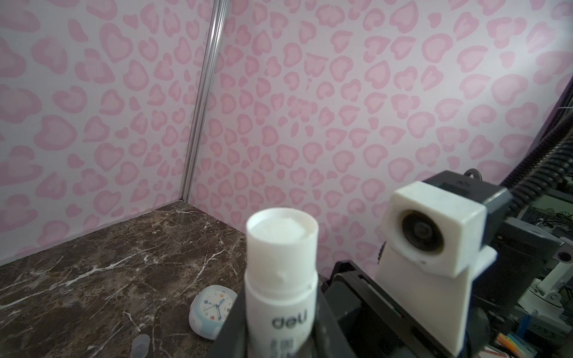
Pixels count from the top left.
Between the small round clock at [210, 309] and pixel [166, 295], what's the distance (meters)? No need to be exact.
0.11m
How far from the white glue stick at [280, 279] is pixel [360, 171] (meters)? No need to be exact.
0.67m
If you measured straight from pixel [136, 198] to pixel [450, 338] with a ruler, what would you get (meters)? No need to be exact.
0.80m
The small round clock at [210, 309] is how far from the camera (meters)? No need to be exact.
0.42m
